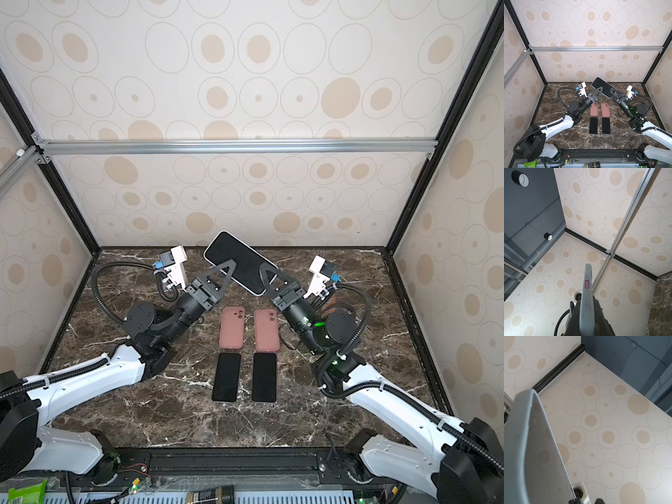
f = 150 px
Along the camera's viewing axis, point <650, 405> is 32.1 in out.
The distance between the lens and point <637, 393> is 33.0 in.
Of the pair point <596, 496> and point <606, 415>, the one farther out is point <606, 415>.
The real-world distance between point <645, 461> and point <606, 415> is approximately 10.6 in.
